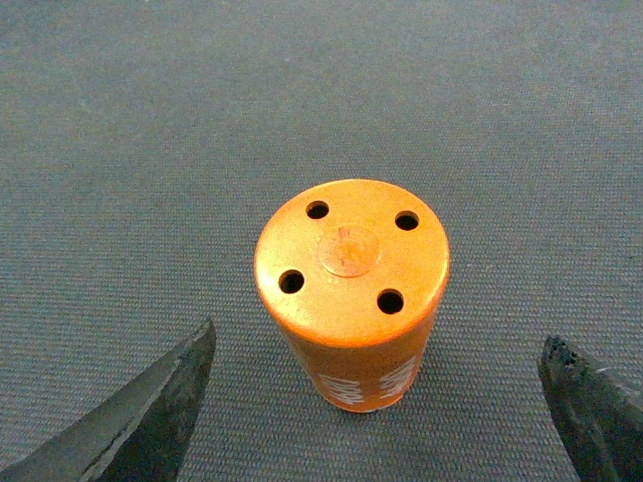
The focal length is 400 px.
From where this photo was taken, how far away is the spot at pixel column 266, row 213? Tell me briefly. 20.6 centimetres or so.
From where this photo was taken, how far away is the orange cap at column 352, row 276? Tell me briefly. 9.1 centimetres or so.
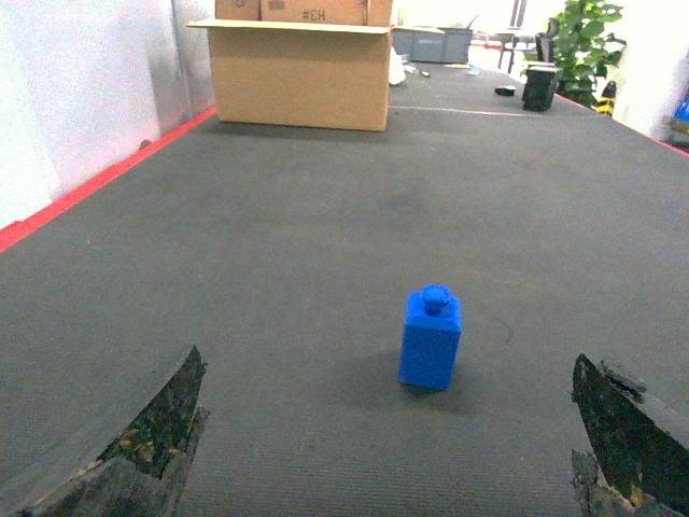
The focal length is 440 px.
From where this photo was taken, how far away is the table at column 324, row 215? Tell me briefly. 68.8 centimetres or so.
From where this photo was taken, how far away is the spot at pixel column 437, row 209? Tell me briefly. 72.8 centimetres or so.
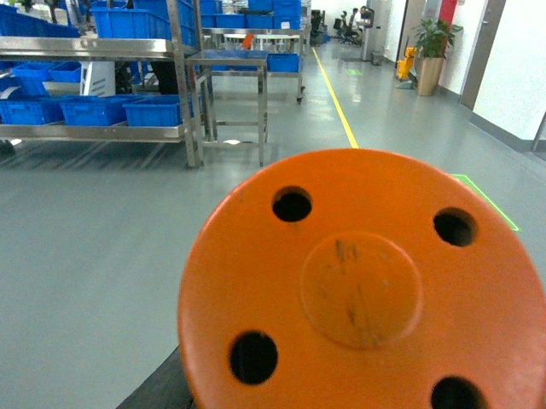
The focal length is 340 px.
From where this photo was taken, how far away is the orange cap at column 358, row 290? Tell me briefly. 7.0 centimetres or so.
From where this photo was taken, how far away is the spot at pixel column 105, row 22? Tell me briefly. 202.7 centimetres or so.
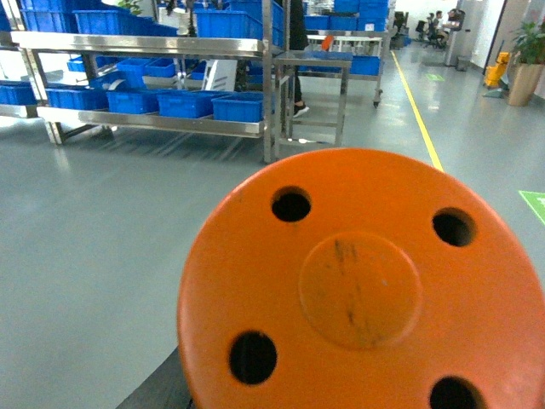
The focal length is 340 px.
From where this photo was taken, how far away is the spot at pixel column 387, row 233? Tell me briefly. 7.7 centimetres or so.
From where this photo was taken, how far away is the orange cap at column 362, row 285? Tell me briefly. 7.1 centimetres or so.
